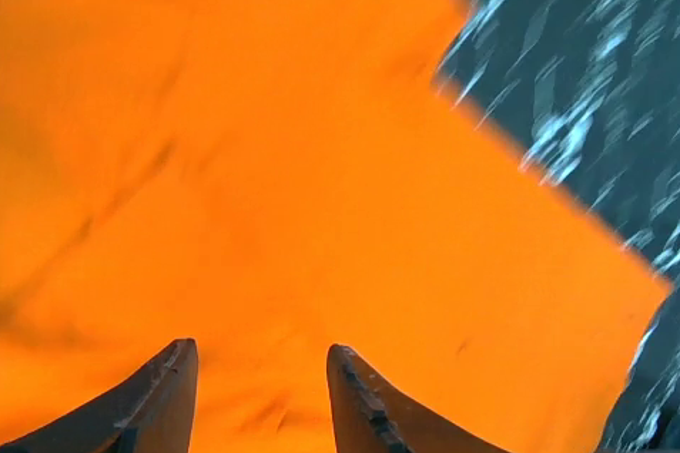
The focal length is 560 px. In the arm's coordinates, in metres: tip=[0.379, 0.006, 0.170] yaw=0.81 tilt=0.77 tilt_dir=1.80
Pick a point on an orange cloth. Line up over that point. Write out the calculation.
Orange cloth: pixel (147, 141)
Where the gripper would land: (122, 254)
Gap right in the picture ≈ 0.013 m
Gap up in the picture ≈ 0.056 m
Picture right, in the arm's axes = (cos(yaw), sin(yaw)) = (cos(0.81), sin(0.81)) = (0.689, 0.724)
Picture up, in the arm's axes = (-sin(yaw), cos(yaw)) = (-0.724, 0.689)
Move = gap right · picture right + gap up · picture up = 0.013 · (0.689, 0.724) + 0.056 · (-0.724, 0.689) = (-0.032, 0.048) m
Goal = tip + move = (0.379, 0.006) + (-0.032, 0.048) = (0.347, 0.054) m
Length of the move = √((-0.032)² + 0.048²) = 0.058 m
Lined up already (within 0.02 m)? 0.058 ≥ 0.02, so no
